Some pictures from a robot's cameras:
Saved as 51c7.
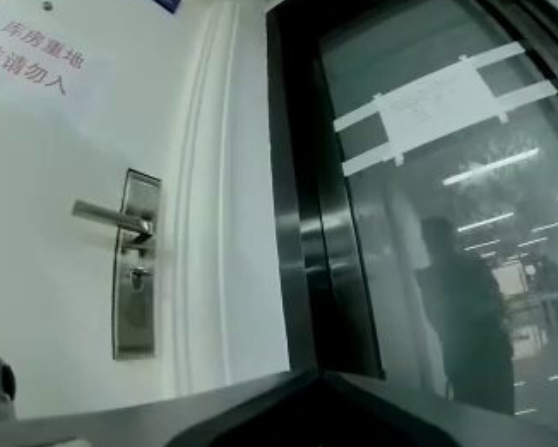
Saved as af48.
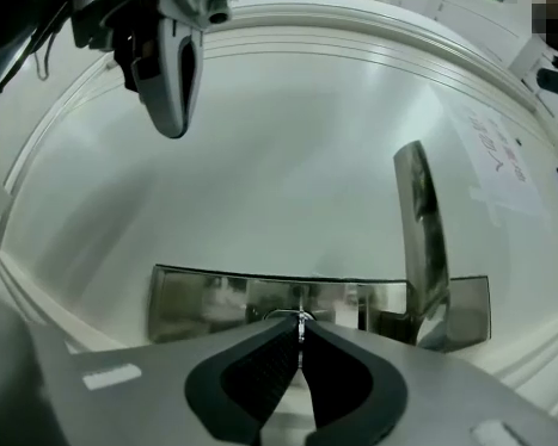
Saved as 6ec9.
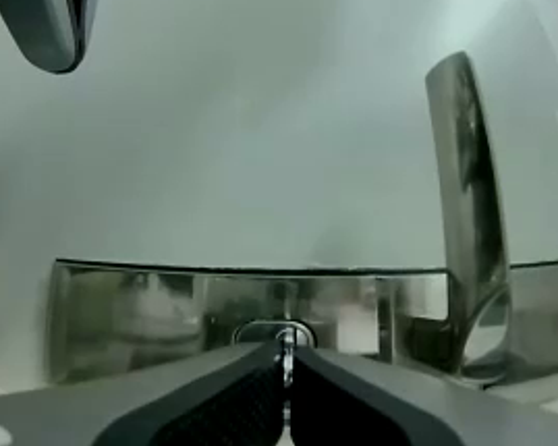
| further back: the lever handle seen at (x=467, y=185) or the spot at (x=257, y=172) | the spot at (x=257, y=172) |
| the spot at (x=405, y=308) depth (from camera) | 14.6cm |
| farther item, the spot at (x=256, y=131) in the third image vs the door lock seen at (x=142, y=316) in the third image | the spot at (x=256, y=131) in the third image |
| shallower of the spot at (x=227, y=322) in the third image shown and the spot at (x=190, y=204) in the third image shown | the spot at (x=227, y=322) in the third image shown |
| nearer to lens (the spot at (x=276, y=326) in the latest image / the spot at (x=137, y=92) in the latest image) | the spot at (x=276, y=326) in the latest image |
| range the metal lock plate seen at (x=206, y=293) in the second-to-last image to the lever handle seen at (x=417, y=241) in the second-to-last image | 15.3cm |
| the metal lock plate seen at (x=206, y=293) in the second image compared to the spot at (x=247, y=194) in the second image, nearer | the metal lock plate seen at (x=206, y=293) in the second image |
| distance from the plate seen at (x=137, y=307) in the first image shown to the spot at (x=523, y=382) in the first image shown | 76.0cm |
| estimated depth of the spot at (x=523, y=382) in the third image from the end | 32.5cm |
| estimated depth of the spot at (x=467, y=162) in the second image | 16.4cm |
